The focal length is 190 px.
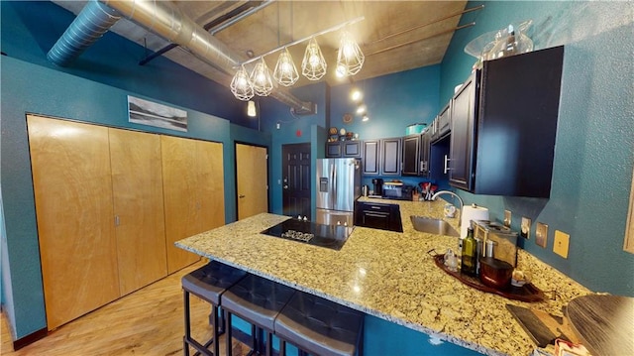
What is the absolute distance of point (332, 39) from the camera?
2631mm

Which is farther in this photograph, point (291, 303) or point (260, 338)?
point (260, 338)

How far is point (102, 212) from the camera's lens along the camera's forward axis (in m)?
2.03

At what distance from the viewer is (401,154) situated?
3.45 m

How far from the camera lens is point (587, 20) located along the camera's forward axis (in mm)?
806

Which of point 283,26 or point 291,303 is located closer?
point 291,303

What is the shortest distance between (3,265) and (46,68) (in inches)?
71.5

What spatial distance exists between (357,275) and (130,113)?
296 centimetres

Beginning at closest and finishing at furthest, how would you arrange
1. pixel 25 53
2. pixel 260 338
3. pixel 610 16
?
pixel 610 16 < pixel 260 338 < pixel 25 53

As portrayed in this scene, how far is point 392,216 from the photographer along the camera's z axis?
3074 mm

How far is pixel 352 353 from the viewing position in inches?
33.8

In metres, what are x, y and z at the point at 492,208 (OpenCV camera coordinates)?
(1.39, 0.24, 1.49)

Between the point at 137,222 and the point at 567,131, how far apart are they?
3.75 metres

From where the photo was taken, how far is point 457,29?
2.30 metres

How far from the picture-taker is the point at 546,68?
934 mm

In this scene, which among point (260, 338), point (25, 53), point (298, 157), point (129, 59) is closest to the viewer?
point (260, 338)

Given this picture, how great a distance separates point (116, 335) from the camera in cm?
172

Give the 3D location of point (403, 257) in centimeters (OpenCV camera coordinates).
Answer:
(56, 51, 121)

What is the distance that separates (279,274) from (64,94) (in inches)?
104

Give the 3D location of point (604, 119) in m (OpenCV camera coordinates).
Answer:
(1.12, -0.23, 0.73)

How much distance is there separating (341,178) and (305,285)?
266 centimetres

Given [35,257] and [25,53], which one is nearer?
[35,257]

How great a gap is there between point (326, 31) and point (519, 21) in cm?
127
